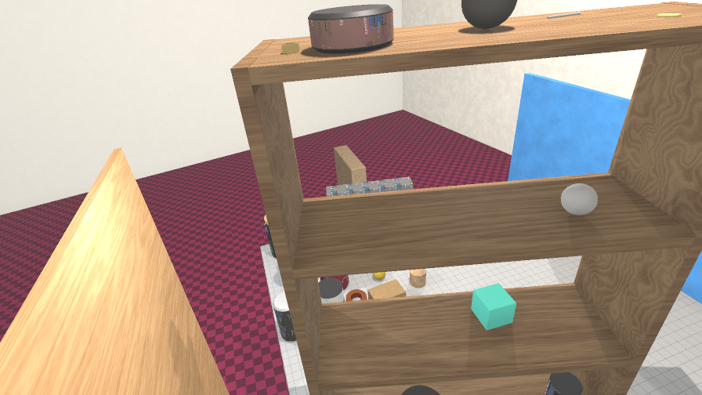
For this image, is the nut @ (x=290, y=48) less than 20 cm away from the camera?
No.
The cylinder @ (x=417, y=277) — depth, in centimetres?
107.1
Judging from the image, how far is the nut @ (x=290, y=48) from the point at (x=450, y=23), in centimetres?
22.0
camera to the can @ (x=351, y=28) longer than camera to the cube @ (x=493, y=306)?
No.
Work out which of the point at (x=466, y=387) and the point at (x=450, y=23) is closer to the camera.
point at (x=450, y=23)
